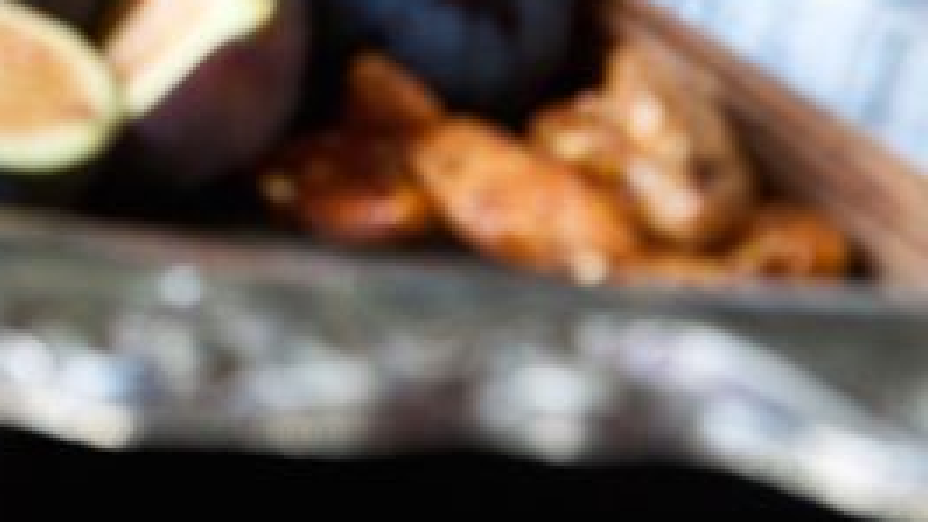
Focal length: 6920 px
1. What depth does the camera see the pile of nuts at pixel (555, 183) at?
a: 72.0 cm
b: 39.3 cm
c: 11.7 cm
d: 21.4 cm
a
